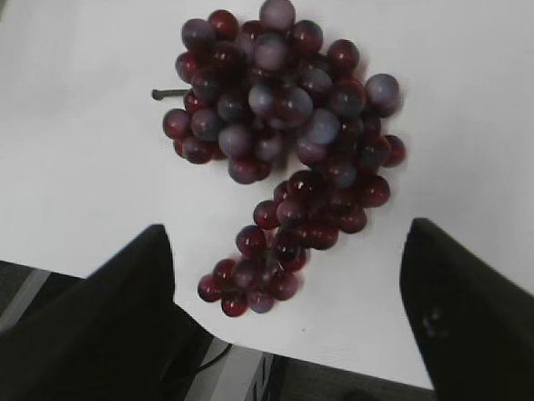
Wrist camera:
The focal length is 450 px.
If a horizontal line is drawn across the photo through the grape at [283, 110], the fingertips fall below it.
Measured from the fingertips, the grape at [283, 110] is 10.9cm away.
